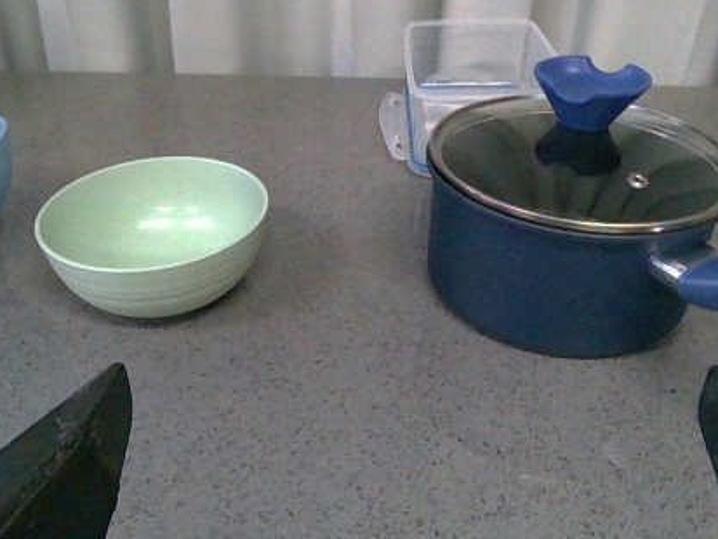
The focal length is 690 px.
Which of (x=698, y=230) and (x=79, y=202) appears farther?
(x=79, y=202)

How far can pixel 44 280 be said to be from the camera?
1.438 feet

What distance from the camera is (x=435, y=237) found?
415 mm

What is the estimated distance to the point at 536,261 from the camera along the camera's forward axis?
34.9 centimetres

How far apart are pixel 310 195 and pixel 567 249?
24.6 cm

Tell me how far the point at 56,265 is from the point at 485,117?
266 millimetres

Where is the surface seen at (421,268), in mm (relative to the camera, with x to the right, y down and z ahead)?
(41, -1, 455)

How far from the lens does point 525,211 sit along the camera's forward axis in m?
0.34

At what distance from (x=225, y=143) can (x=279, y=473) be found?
1.218ft

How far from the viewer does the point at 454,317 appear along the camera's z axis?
41.2 centimetres

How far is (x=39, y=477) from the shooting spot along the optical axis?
0.248ft

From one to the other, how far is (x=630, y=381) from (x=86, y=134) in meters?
0.51

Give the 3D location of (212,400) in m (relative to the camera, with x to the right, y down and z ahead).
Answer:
(-0.074, 0.066, 0.355)

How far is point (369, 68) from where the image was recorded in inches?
29.93

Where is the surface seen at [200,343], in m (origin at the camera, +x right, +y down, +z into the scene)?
(-0.089, 0.041, 0.390)

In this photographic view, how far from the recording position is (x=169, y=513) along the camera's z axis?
30.0 cm

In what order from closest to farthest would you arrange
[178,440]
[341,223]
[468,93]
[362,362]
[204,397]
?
[178,440] → [204,397] → [362,362] → [341,223] → [468,93]

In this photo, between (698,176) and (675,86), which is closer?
(698,176)

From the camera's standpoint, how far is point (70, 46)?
2.501 ft

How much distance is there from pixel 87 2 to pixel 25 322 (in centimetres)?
46.6

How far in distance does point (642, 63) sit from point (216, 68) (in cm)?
47.3

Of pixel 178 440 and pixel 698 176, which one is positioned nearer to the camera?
pixel 178 440

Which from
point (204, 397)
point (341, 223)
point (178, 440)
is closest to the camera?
point (178, 440)
